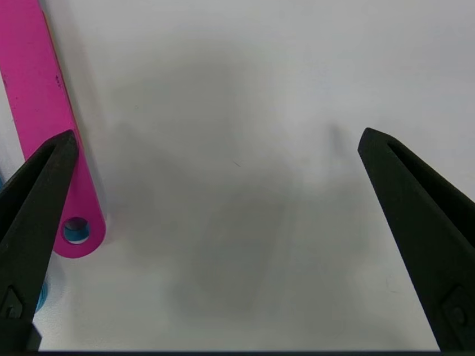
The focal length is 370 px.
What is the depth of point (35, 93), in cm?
13.2
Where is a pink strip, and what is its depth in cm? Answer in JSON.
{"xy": [28, 65], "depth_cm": 13.4}
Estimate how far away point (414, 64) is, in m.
0.164
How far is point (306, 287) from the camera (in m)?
0.142
